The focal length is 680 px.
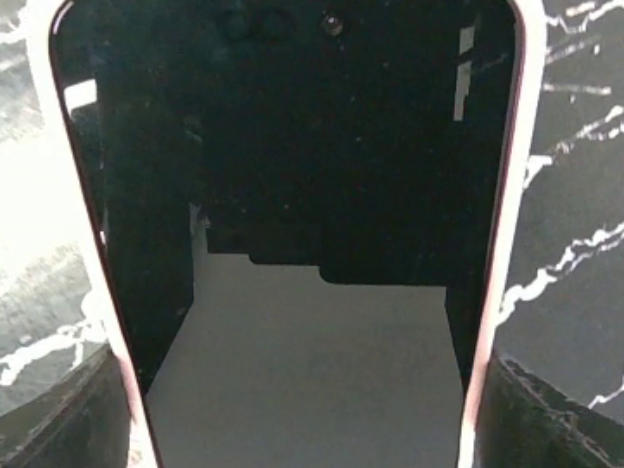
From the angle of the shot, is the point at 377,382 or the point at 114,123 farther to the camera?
the point at 377,382

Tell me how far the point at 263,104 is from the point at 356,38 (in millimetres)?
17

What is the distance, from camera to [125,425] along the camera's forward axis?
131 millimetres

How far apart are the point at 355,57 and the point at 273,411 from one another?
0.08 metres

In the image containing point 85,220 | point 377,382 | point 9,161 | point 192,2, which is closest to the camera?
point 192,2

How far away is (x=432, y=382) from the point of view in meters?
0.14

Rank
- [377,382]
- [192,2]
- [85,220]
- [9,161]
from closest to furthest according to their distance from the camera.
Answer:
[192,2], [85,220], [377,382], [9,161]

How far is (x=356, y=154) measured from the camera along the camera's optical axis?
0.361 feet

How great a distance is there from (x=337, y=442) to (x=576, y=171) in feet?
0.41

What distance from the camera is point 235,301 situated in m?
0.13

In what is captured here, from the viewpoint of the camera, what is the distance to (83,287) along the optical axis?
0.20 meters

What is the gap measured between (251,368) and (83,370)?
3.2 cm

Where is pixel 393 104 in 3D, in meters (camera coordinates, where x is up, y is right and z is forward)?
(0.020, 0.012, 0.105)

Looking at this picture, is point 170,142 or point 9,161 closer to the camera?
point 170,142

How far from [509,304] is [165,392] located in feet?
0.43

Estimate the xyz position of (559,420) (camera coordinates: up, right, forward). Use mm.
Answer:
(-28, 36, 98)

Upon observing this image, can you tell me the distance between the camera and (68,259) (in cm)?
20.0

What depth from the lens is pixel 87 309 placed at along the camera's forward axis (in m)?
0.20

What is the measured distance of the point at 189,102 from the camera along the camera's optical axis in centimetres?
10.5

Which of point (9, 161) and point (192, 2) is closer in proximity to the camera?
point (192, 2)

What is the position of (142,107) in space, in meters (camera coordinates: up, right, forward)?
(0.019, -0.026, 0.105)

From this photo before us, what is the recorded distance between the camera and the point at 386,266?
0.401 ft
